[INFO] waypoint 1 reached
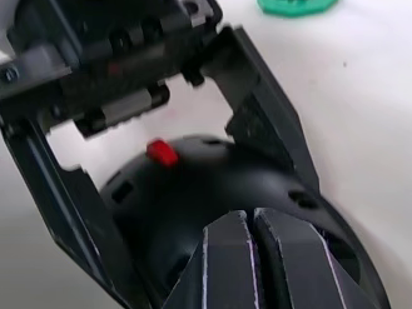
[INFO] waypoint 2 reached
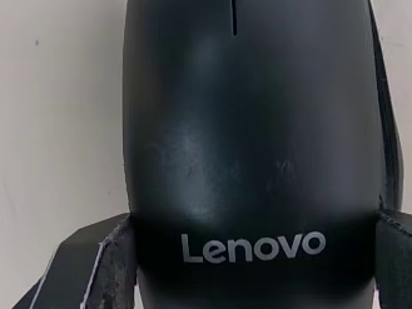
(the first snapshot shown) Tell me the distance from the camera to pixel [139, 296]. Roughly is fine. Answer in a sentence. The camera is separated from pixel [139, 296] by 0.14 meters.
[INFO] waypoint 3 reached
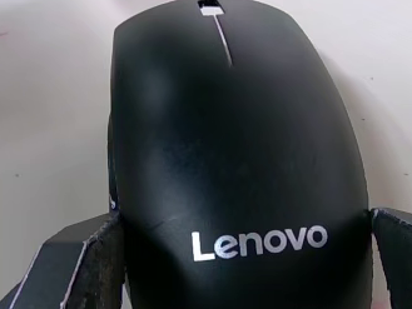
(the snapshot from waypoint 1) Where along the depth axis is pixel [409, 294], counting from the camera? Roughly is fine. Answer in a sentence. The estimated depth of pixel [409, 294] from the camera is 0.16 meters.
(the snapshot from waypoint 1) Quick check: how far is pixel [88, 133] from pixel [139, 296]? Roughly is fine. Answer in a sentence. The segment joining pixel [88, 133] and pixel [139, 296] has a length of 0.07 meters.
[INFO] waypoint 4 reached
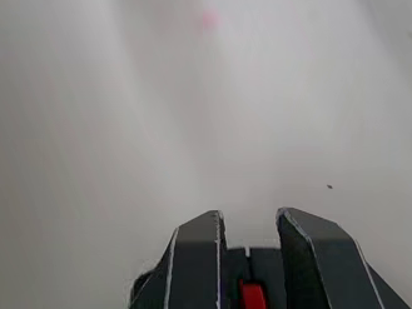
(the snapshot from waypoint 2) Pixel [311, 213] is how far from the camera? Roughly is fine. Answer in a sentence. Along the camera's viewing axis, pixel [311, 213] is 0.09 meters out.
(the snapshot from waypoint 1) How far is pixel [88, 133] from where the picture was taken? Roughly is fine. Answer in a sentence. From the look of it, pixel [88, 133] is 0.18 meters from the camera.
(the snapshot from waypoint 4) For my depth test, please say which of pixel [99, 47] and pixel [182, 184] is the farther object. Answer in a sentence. Ranking pixel [99, 47] and pixel [182, 184] by depth, the farther comes out as pixel [99, 47].
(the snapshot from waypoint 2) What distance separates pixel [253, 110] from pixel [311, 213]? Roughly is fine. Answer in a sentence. Pixel [311, 213] lies at a distance from pixel [253, 110] of about 0.02 meters.
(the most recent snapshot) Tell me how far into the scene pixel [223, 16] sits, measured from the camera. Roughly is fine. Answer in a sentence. The range from the camera to pixel [223, 16] is 0.17 meters.
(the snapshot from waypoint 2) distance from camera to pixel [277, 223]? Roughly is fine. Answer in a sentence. Pixel [277, 223] sits 0.09 meters from the camera.
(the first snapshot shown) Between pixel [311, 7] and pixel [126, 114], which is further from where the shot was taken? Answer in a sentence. Of the two, pixel [126, 114] and pixel [311, 7], the farther is pixel [311, 7].
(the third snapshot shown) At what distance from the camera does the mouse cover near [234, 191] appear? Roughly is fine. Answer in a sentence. The camera is separated from the mouse cover near [234, 191] by 0.09 meters.
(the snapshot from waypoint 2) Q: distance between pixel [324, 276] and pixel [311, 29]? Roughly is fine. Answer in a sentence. The real-world distance between pixel [324, 276] and pixel [311, 29] is approximately 0.05 meters.
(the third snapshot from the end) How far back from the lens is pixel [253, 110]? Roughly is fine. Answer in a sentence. The range from the camera to pixel [253, 110] is 0.09 meters.
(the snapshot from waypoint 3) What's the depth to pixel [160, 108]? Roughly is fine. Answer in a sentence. The distance between the lens and pixel [160, 108] is 0.11 meters.
